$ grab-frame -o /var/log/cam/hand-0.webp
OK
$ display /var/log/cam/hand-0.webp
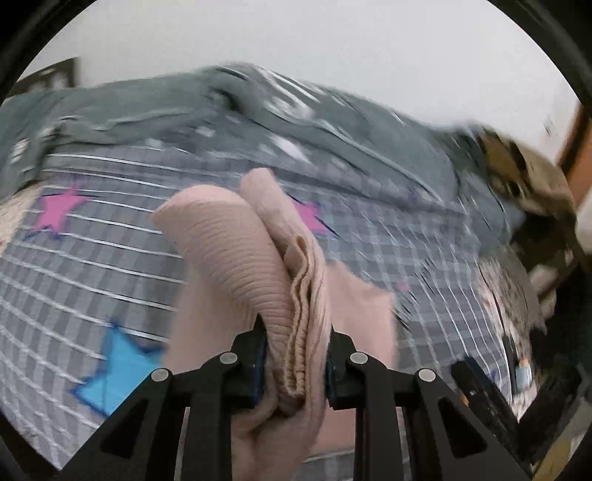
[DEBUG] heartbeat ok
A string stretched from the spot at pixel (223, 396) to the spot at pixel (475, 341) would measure 40.8 cm.
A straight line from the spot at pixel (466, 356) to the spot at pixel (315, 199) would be 38.0 cm long.
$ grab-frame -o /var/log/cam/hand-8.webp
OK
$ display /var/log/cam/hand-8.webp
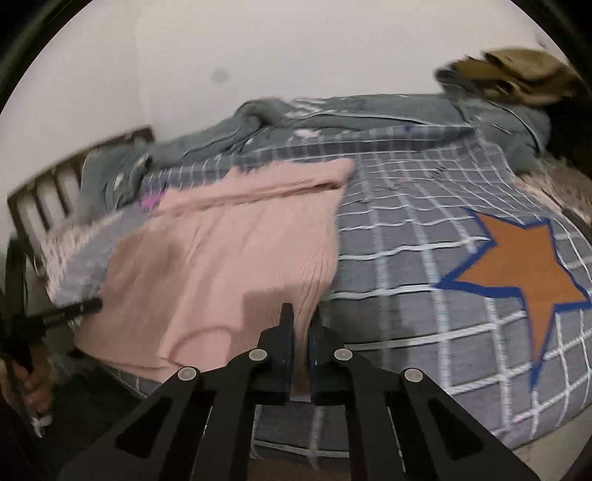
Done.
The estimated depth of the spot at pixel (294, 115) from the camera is 57.1 cm.
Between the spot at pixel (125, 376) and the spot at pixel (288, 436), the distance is 15.8 cm.
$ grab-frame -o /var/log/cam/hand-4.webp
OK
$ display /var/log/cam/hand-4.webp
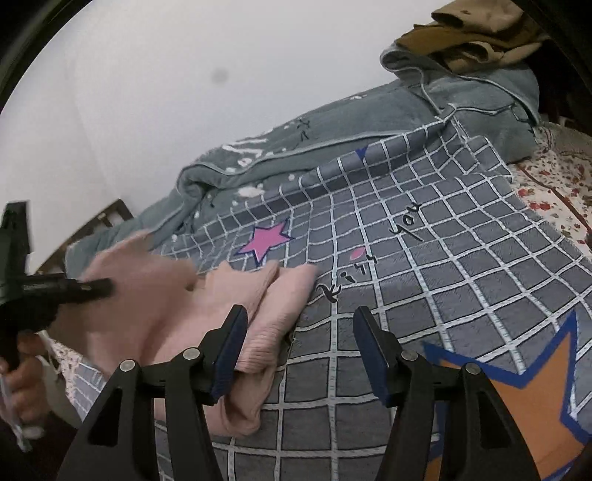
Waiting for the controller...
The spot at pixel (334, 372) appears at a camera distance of 15.2 cm.
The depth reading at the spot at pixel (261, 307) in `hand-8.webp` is 15.7 cm.
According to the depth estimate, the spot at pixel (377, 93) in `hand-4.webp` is 50.2 cm from the camera.
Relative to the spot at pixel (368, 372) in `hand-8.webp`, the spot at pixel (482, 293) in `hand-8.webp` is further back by 6.0 cm.
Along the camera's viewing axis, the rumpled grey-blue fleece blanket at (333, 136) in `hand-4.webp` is 41.8 cm out.
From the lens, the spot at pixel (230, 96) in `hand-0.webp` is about 34.9 cm away.
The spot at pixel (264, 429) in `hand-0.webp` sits 8.3 cm from the camera.
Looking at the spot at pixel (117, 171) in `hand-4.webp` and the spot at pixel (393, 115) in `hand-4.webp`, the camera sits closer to the spot at pixel (393, 115) in `hand-4.webp`.
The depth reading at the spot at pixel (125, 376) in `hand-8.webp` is 14.1 cm.
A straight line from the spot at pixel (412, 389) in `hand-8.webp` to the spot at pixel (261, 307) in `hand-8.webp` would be 11.8 cm long.
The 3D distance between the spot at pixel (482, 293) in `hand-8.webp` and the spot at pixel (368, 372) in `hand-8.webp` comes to 12.8 cm.
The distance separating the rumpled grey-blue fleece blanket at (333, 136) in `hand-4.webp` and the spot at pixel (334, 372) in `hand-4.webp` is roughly 42.0 cm.
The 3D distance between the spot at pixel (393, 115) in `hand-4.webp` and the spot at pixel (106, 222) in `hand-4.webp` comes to 140.7 cm.
